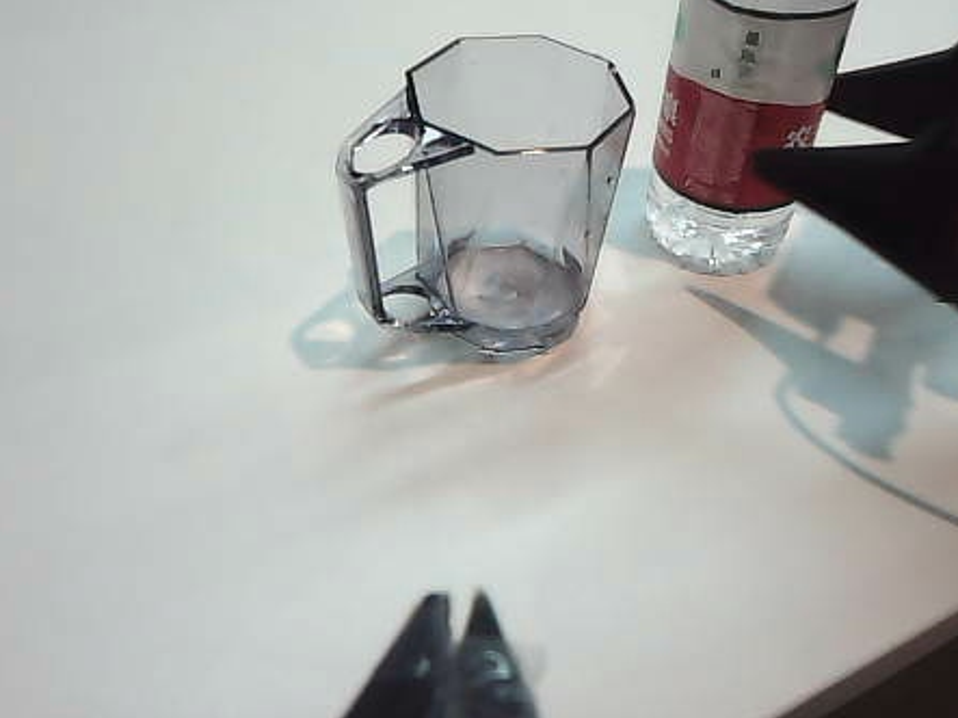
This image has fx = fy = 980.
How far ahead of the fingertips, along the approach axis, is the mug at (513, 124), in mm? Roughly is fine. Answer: 286 mm.
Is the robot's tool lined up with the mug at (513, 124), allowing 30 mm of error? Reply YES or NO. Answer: NO.
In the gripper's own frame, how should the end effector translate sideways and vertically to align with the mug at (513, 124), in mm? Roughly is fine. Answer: Left by 9 mm / down by 64 mm.
